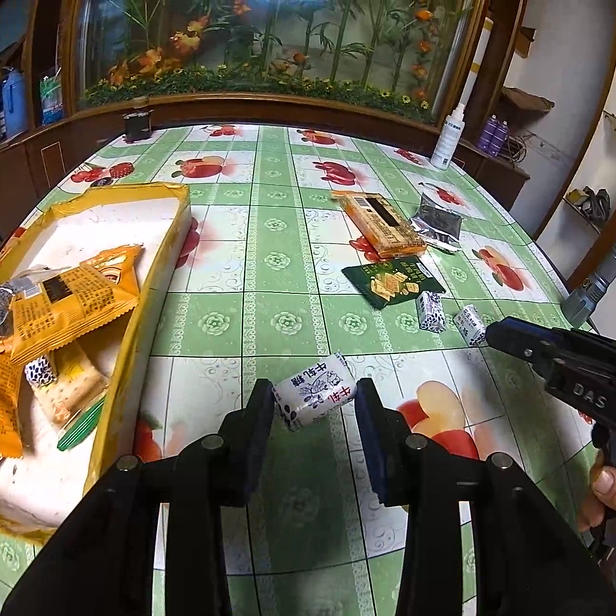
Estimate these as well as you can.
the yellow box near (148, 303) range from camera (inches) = 6.0
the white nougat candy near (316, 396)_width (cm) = 2.1
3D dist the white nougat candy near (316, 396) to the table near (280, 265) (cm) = 16.0
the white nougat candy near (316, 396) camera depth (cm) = 11.3
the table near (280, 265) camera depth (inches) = 9.9
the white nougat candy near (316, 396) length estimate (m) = 0.033
